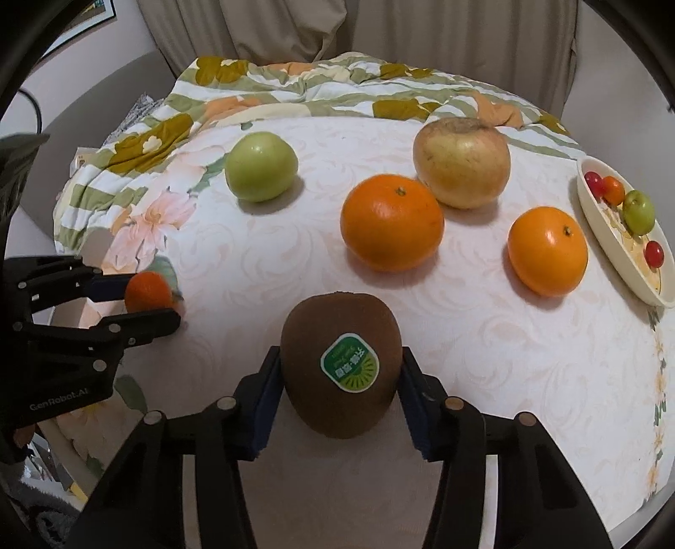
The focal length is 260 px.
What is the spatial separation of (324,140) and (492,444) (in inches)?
10.24

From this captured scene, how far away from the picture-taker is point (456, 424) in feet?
0.217

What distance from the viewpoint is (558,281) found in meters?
0.107

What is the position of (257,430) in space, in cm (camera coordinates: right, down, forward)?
(-2.5, 4.4, 6.9)

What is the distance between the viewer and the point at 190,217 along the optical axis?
191 millimetres

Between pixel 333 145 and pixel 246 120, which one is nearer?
pixel 333 145

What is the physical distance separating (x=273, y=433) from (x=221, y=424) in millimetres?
60

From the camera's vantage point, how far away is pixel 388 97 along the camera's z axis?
602 mm

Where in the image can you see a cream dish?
[616, 253]

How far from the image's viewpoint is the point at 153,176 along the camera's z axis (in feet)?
1.820

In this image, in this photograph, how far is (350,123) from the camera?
23.7cm

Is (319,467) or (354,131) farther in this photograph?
(354,131)

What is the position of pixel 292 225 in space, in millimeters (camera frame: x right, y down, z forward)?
(-31, -44, 175)

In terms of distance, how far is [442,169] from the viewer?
137 mm

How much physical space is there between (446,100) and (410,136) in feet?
2.016

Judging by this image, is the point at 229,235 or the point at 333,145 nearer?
the point at 229,235

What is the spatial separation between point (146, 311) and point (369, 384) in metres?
0.125

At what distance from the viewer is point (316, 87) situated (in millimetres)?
641
